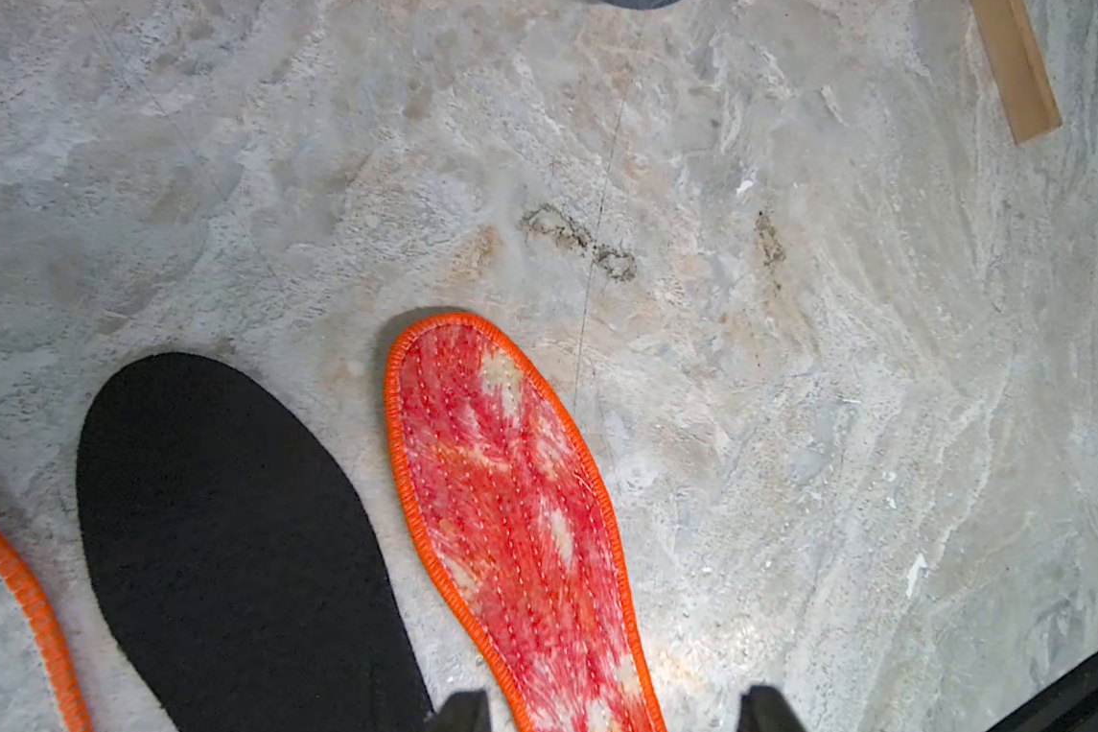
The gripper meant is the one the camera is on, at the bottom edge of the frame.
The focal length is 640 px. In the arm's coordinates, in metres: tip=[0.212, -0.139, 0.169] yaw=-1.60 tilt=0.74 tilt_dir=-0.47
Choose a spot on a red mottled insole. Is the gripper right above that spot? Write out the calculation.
Red mottled insole: pixel (509, 513)
Spot straight below the gripper: (455, 577)
Error right in the picture ≈ 0.019 m
Error up in the picture ≈ 0.022 m
Picture right, in the arm's axes = (cos(yaw), sin(yaw)) = (cos(-1.60), sin(-1.60)) = (-0.029, -1.000)
Picture up, in the arm's axes = (-sin(yaw), cos(yaw)) = (1.000, -0.029)
Move = error right * picture right + error up * picture up = 0.019 * (-0.029, -1.000) + 0.022 * (1.000, -0.029) = (0.021, -0.020) m
Goal = tip + move = (0.212, -0.139) + (0.021, -0.020) = (0.233, -0.159) m
Distance to move = sqrt(0.021^2 + (-0.020)^2) = 0.029 m
Lined up (within 0.02 m)? 0.029 >= 0.02, so no
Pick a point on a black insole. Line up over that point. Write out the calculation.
Black insole: pixel (241, 585)
Spot straight below the gripper: (455, 577)
Error right in the picture ≈ -0.071 m
Error up in the picture ≈ 0.001 m
Picture right, in the arm's axes = (cos(yaw), sin(yaw)) = (cos(-1.60), sin(-1.60)) = (-0.029, -1.000)
Picture up, in the arm's axes = (-sin(yaw), cos(yaw)) = (1.000, -0.029)
Move = error right * picture right + error up * picture up = -0.071 * (-0.029, -1.000) + 0.001 * (1.000, -0.029) = (0.003, 0.071) m
Goal = tip + move = (0.212, -0.139) + (0.003, 0.071) = (0.215, -0.068) m
Distance to move = sqrt(0.003^2 + 0.071^2) = 0.071 m
Lined up before moving (within 0.02 m)? 0.071 >= 0.02, so no
